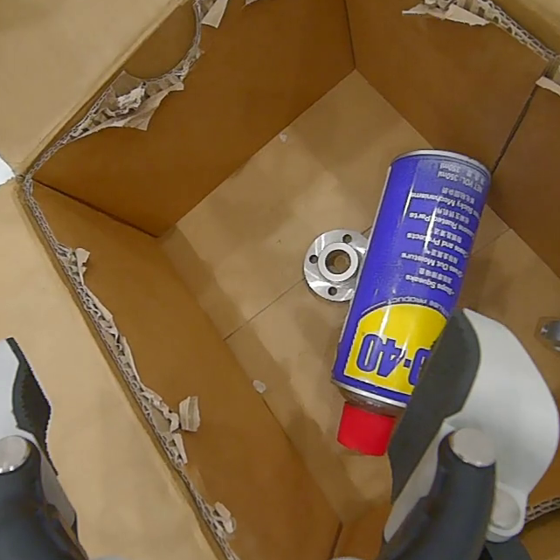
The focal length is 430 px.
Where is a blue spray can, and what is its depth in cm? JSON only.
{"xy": [409, 273], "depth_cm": 25.9}
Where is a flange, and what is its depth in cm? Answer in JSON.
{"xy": [335, 266], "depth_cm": 33.7}
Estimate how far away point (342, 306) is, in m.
0.334
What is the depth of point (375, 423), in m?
0.268
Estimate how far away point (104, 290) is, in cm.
25.0
